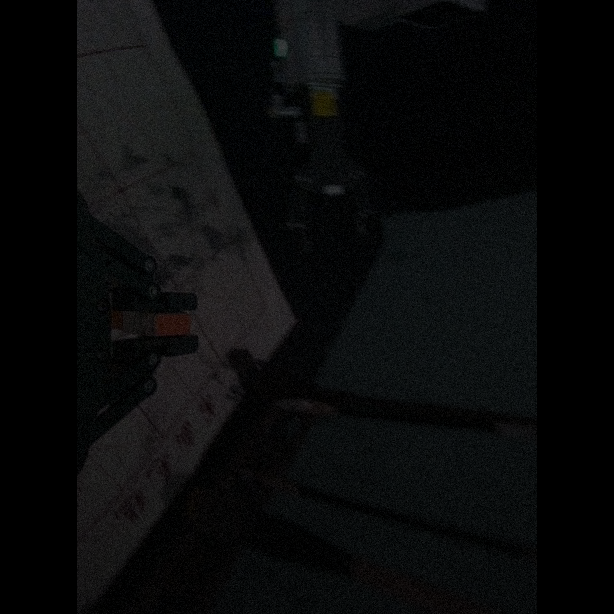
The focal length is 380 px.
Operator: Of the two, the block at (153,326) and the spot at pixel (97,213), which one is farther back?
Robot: The spot at pixel (97,213)
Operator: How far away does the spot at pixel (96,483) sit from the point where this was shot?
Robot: Approx. 28.7 cm
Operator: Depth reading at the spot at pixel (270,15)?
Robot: Approx. 50.2 cm
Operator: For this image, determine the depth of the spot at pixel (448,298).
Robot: Approx. 63.3 cm
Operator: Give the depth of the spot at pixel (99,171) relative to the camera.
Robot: Approx. 30.3 cm
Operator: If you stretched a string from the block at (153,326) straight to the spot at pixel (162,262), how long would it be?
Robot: Approx. 23.0 cm
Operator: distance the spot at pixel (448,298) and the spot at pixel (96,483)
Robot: Approx. 54.9 cm
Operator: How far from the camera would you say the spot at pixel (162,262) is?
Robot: Approx. 35.2 cm
